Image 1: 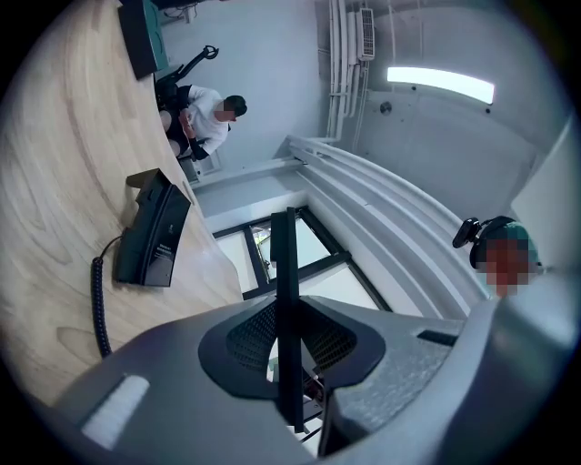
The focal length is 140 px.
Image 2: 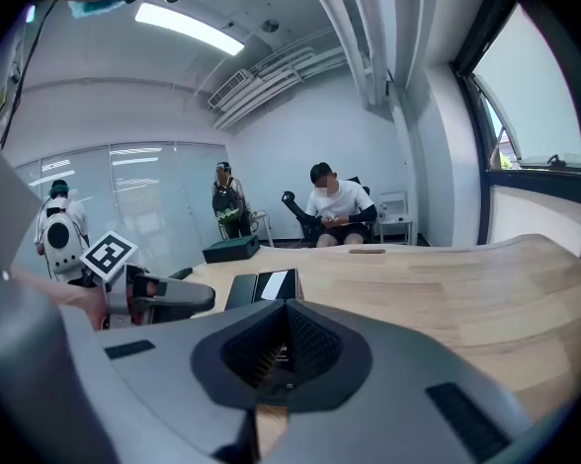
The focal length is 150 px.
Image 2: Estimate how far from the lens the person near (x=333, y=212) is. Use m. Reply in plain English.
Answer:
Its depth is about 1.28 meters.
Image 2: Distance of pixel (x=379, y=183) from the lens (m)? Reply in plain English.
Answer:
It's about 1.85 meters away.
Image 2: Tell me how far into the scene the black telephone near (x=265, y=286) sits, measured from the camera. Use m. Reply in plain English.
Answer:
Maybe 0.22 meters.
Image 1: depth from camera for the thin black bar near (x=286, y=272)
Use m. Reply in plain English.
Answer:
Roughly 0.11 meters from the viewpoint.
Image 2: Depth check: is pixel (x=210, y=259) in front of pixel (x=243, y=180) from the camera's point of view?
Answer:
Yes.
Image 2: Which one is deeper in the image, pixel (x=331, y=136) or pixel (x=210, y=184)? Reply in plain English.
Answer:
Pixel (x=210, y=184) is more distant.
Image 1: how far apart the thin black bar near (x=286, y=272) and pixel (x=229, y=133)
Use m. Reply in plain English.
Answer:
The distance is about 2.42 meters.
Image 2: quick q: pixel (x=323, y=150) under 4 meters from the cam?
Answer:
Yes.
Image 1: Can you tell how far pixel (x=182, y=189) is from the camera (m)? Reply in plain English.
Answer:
Estimated at 0.43 meters.
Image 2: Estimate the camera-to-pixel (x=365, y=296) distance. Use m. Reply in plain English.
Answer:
Somewhere near 0.27 meters.
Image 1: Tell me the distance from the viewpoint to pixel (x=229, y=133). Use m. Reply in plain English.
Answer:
Its depth is about 1.73 meters.
